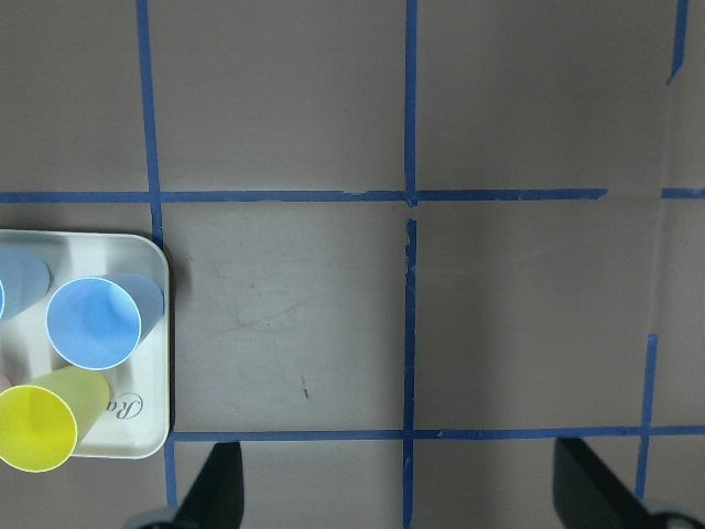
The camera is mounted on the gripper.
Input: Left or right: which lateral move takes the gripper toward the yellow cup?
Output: left
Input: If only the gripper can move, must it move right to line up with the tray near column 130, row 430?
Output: no
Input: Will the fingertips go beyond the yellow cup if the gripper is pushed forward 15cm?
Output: no
